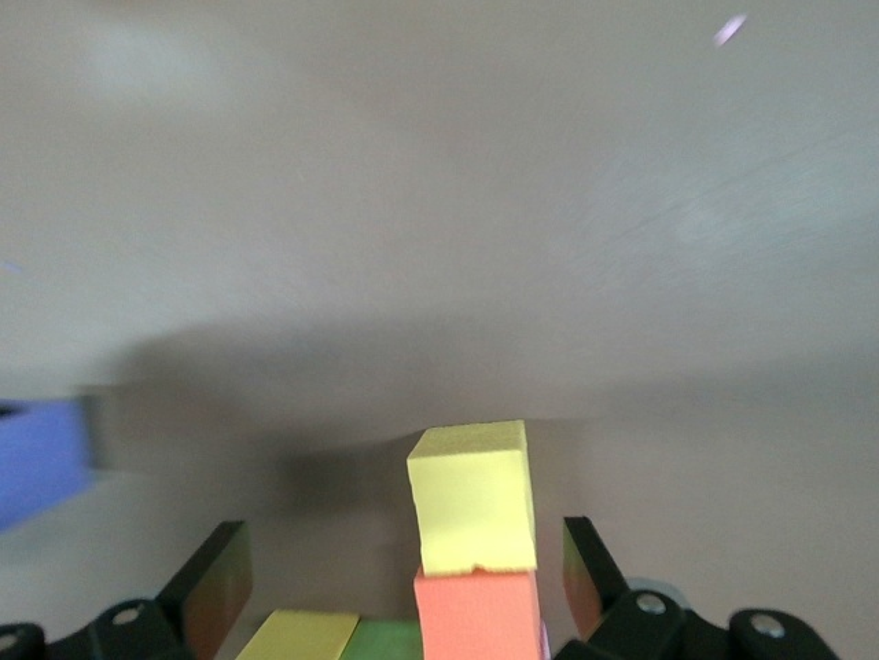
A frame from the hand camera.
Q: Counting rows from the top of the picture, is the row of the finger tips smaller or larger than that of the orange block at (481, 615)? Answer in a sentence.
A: The row number is smaller for the finger tips.
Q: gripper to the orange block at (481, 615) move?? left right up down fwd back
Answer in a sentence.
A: The hand-frame displacement from the fingertips to the orange block at (481, 615) is 3.1 centimeters right, 9.1 centimeters down and 8.8 centimeters forward.
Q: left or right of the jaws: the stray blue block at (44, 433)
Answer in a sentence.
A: In this image, the stray blue block at (44, 433) sits on the gripper's left.
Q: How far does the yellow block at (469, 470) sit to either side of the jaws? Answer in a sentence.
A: The off-center distance of the yellow block at (469, 470) from the gripper centerline is 2.4 centimeters right.
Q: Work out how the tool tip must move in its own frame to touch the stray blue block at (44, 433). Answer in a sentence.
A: In the tool frame, the offset from the fingertips to the stray blue block at (44, 433) is 23.1 centimeters left, 2.0 centimeters down and 15.8 centimeters forward.
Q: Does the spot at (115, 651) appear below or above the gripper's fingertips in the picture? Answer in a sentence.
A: The spot at (115, 651) appears below the gripper's fingertips in the picture.
